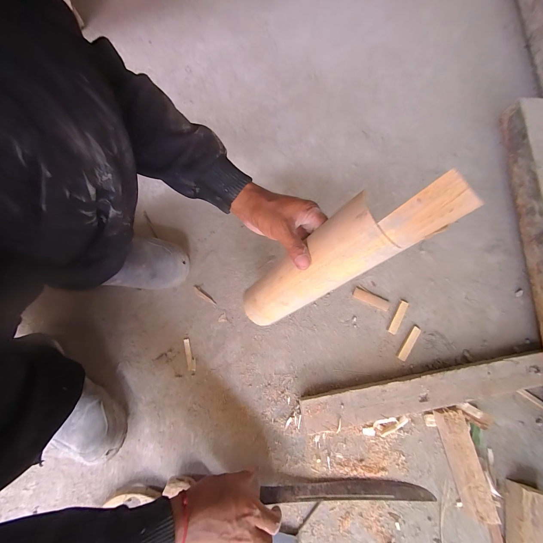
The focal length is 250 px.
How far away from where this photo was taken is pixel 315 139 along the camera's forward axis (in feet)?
2.04

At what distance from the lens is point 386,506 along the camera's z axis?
1.362ft

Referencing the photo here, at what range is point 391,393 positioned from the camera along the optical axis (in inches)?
17.07

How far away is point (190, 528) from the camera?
0.31 meters

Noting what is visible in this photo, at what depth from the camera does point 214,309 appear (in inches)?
19.92

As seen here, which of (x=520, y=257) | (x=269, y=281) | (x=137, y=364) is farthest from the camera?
(x=520, y=257)

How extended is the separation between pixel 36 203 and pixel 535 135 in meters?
0.82

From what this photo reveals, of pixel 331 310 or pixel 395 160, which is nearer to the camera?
pixel 331 310

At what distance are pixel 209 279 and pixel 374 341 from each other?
1.154ft

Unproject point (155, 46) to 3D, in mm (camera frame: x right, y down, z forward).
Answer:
(-320, -621, 696)

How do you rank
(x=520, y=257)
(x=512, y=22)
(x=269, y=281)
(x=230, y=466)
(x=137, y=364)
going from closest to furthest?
(x=269, y=281)
(x=230, y=466)
(x=137, y=364)
(x=520, y=257)
(x=512, y=22)

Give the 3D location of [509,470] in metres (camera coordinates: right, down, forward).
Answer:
(0.409, 0.341, 0.433)

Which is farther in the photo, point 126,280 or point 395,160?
point 395,160

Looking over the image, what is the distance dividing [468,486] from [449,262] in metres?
0.39

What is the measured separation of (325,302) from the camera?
1.688ft

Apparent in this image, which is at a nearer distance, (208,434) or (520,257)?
(208,434)

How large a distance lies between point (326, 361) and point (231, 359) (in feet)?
0.60

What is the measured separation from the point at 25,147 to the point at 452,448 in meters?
0.64

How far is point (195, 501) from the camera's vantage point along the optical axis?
329 mm

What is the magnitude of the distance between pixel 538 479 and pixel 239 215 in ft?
2.18

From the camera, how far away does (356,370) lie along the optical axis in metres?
0.48

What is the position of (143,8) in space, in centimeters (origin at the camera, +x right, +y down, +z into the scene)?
(-37.5, -76.9, 73.7)

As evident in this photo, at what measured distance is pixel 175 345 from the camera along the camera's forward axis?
1.588 feet
